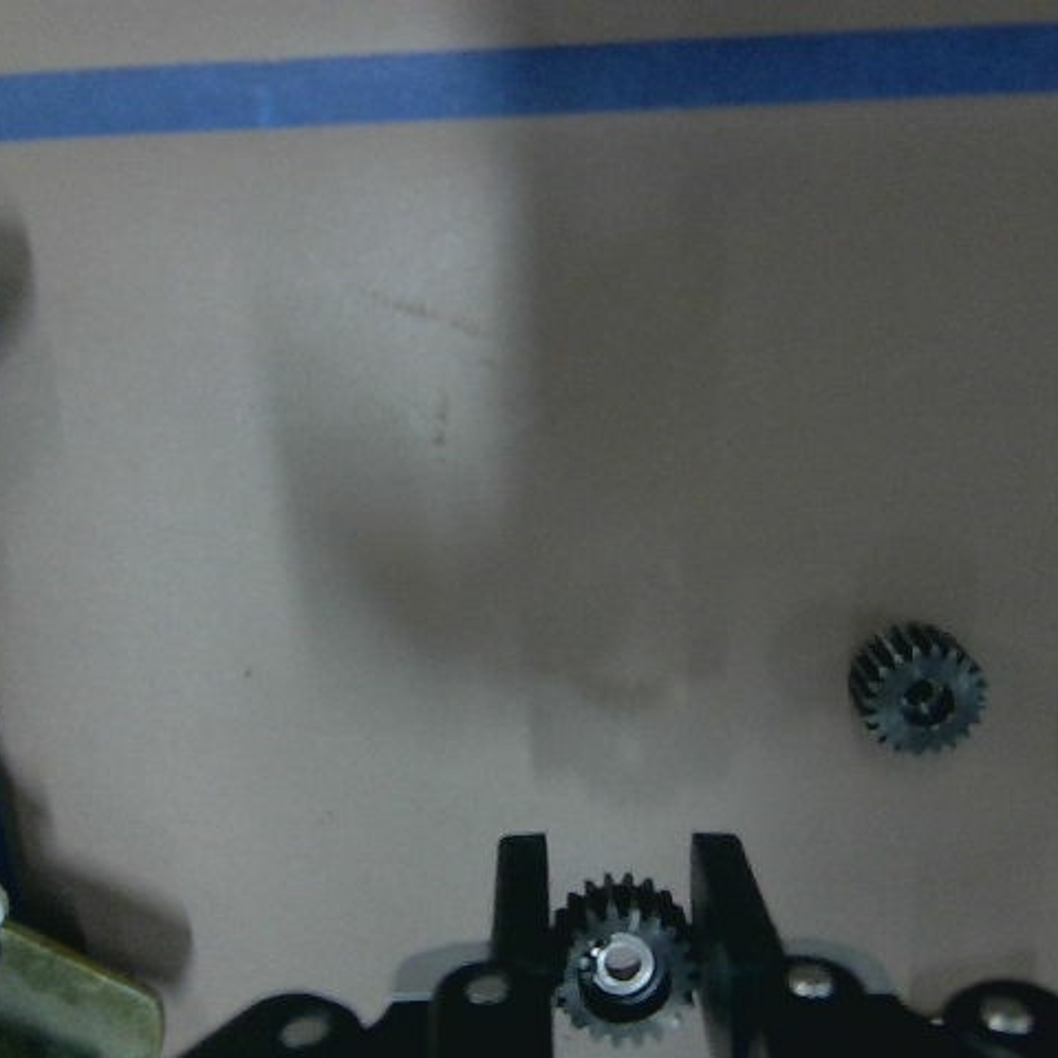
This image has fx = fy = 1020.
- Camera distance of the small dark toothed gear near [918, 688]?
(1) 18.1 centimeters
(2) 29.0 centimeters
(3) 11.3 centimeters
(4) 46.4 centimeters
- 1
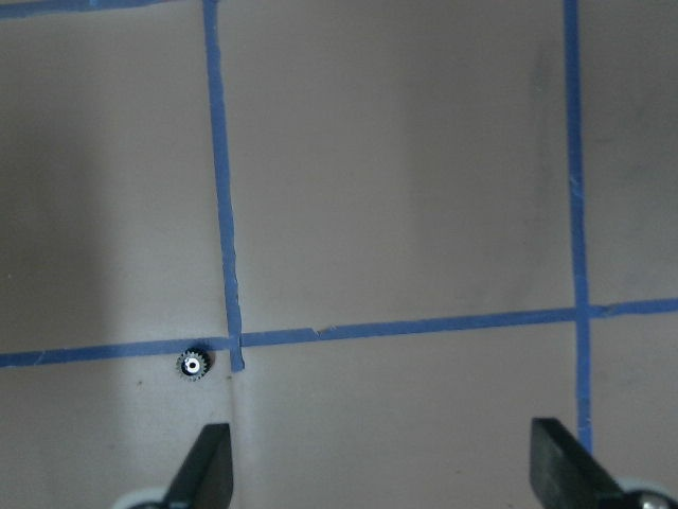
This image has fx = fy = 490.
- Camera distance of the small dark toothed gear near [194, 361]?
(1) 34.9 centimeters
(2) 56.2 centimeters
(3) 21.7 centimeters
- 1
